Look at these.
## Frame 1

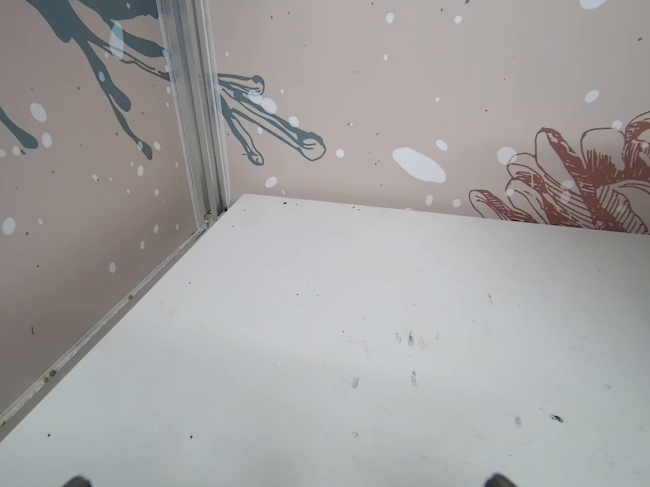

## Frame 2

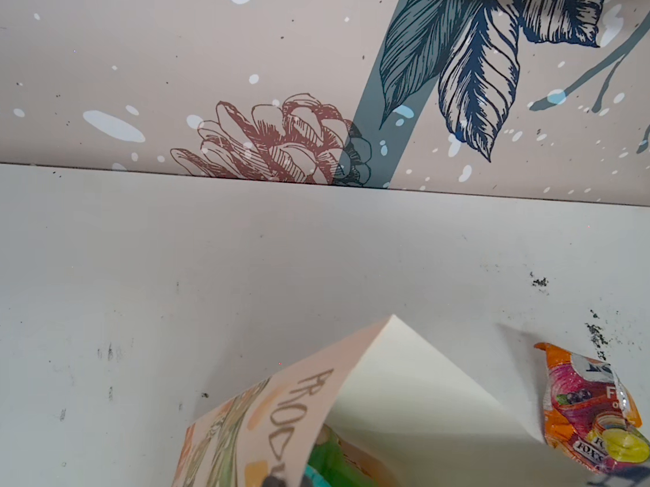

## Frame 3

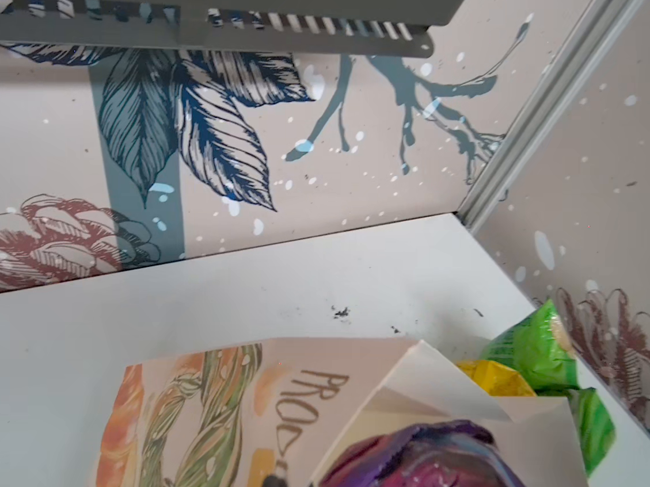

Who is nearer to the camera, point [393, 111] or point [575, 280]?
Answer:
point [393, 111]
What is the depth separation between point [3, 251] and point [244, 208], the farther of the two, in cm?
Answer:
14.3 centimeters
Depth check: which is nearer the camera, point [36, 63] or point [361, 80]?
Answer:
point [36, 63]
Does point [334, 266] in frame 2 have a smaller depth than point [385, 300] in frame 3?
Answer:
yep
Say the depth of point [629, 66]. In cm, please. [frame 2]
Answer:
51.9 centimeters
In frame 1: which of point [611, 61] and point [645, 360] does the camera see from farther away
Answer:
point [611, 61]
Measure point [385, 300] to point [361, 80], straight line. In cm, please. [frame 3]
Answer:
28.7 centimeters
